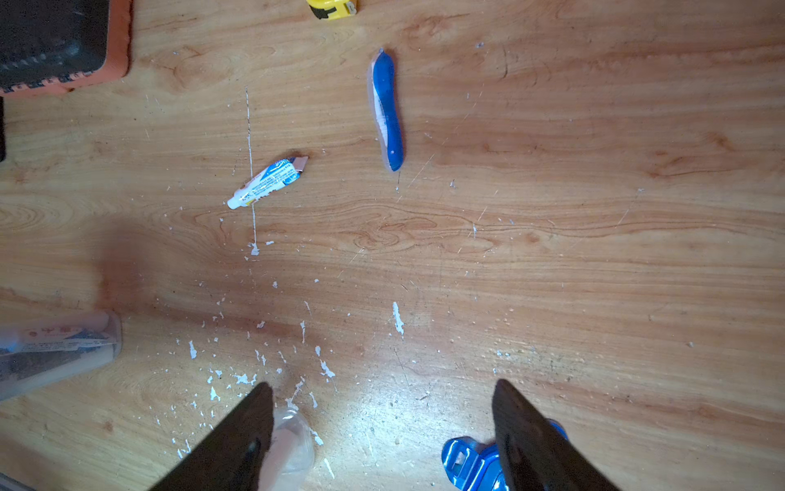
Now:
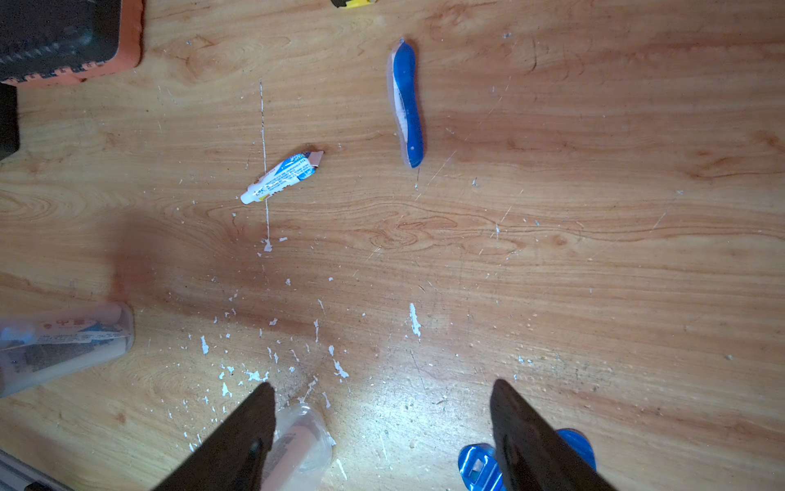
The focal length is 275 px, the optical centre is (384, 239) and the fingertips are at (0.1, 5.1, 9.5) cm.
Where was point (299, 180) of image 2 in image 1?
[284, 185]
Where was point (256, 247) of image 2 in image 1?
[244, 251]
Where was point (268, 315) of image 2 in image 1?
[255, 318]
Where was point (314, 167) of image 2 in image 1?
[298, 172]
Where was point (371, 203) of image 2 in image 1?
[354, 206]
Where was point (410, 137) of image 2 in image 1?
[390, 142]
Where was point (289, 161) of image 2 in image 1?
[274, 166]
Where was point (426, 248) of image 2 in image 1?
[408, 248]
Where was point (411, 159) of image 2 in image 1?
[391, 163]
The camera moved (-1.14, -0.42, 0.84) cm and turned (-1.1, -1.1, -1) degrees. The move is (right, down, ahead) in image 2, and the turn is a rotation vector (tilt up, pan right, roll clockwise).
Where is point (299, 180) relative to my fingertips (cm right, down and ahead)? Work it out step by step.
In image 1: (284, 185)
Lens distortion: small
Without the rotation = (284, 185) rotated by (1.1, 1.1, 1) degrees = (291, 178)
Shift in x = 291 - 299 = -8 px, too small to triangulate
Estimated depth ~ 28.3 cm
Right of the camera ~ -8.7 cm
Down from the camera ~ -5.6 cm
Offset = (right, down, depth) - fingertips = (-8.7, -5.6, 28.3) - (0.1, 5.1, 9.5) = (-8.8, -10.7, 18.8) cm
Is that point where the fingertips would close? no
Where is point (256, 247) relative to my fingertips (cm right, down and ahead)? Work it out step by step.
In image 1: (244, 251)
Lens distortion: small
Without the rotation = (244, 251) rotated by (1.1, 1.1, 1) degrees = (251, 243)
Shift in x = 251 - 256 = -5 px, too small to triangulate
Estimated depth ~ 30.5 cm
Right of the camera = (x - centre x) * depth / focal length = (256 - 384) * 30.5 / 275 = -14.2 cm
Down from the camera = (y - centre y) * depth / focal length = (247 - 239) * 30.5 / 275 = 0.9 cm
Offset = (right, down, depth) - fingertips = (-14.2, 0.9, 30.5) - (0.1, 5.1, 9.5) = (-14.3, -4.2, 21.0) cm
Is that point where the fingertips would close? no
